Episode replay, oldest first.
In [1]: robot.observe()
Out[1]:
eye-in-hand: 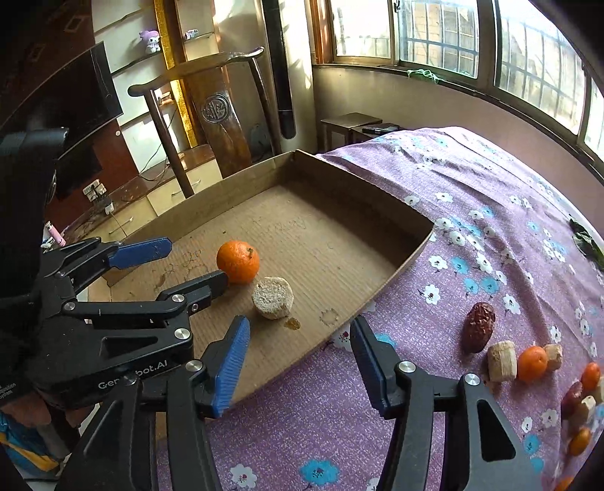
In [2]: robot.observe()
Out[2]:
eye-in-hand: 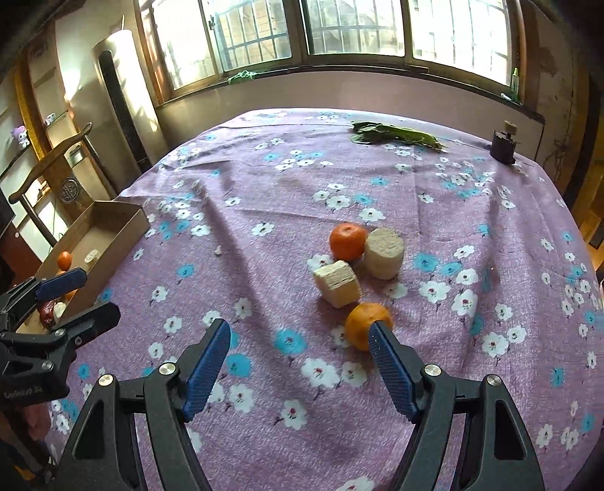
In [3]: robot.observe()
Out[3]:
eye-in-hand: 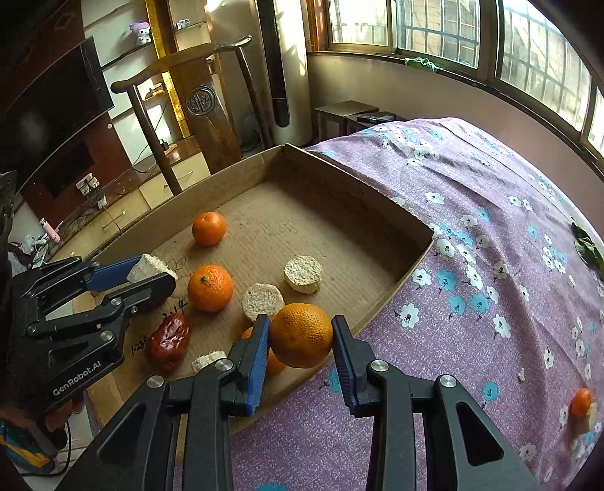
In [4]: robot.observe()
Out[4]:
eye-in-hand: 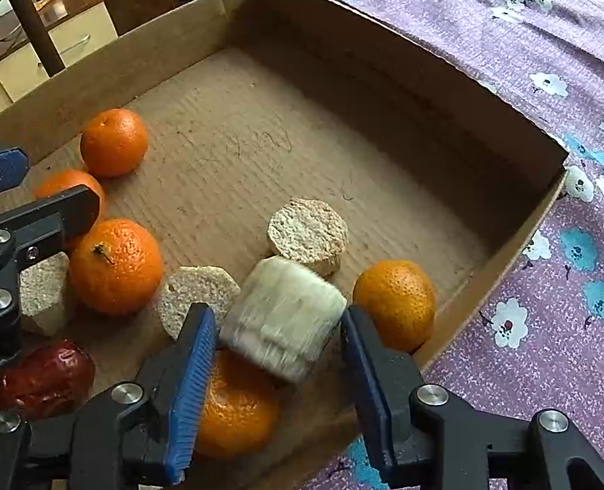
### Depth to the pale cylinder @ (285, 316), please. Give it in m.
About 0.120 m.

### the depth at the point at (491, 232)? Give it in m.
Somewhere near 0.169 m.

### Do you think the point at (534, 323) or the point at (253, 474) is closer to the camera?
The point at (253, 474) is nearer.

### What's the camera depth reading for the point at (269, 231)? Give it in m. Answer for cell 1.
It's 0.237 m away.

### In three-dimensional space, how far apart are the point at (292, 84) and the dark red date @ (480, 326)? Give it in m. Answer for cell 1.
They're about 1.835 m apart.

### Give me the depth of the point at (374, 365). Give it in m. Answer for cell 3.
That's 0.073 m.

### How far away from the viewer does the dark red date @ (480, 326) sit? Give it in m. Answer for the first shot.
About 0.136 m from the camera.

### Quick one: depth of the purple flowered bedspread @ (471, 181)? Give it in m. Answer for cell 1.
Close to 0.296 m.

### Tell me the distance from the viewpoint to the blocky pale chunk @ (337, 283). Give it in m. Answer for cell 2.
It's 0.160 m away.

